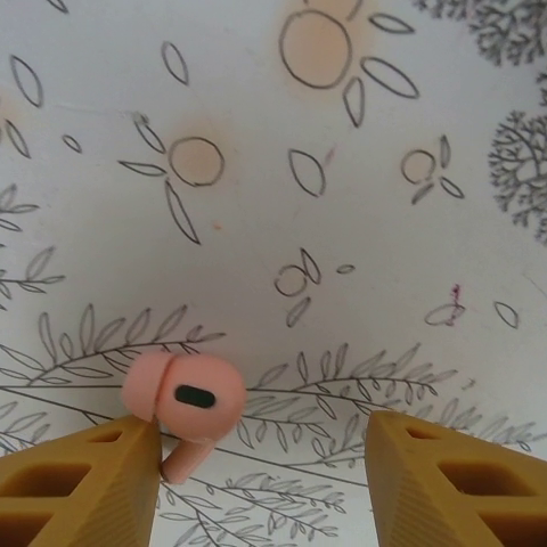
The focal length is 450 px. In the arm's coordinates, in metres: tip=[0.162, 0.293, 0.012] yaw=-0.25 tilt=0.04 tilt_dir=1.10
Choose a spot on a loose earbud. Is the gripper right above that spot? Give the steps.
Loose earbud: at (186, 397)
Going straight down, the gripper lands at: (263, 429)
Gap right in the picture ≈ -0.014 m
Gap up in the picture ≈ 0.017 m
Picture right, in the arm's axes = (cos(yaw), sin(yaw)) = (cos(-0.25), sin(-0.25)) = (0.969, -0.247)
Picture up, in the arm's axes = (-sin(yaw), cos(yaw)) = (0.247, 0.969)
Move = gap right * picture right + gap up * picture up = -0.014 * (0.969, -0.247) + 0.017 * (0.247, 0.969) = (-0.009, 0.020) m
Goal = tip + move = (0.162, 0.293) + (-0.009, 0.020) = (0.153, 0.313) m
Length of the move = sqrt((-0.009)^2 + 0.020^2) = 0.022 m
Lined up (within 0.02 m)? 0.022 >= 0.02, so no
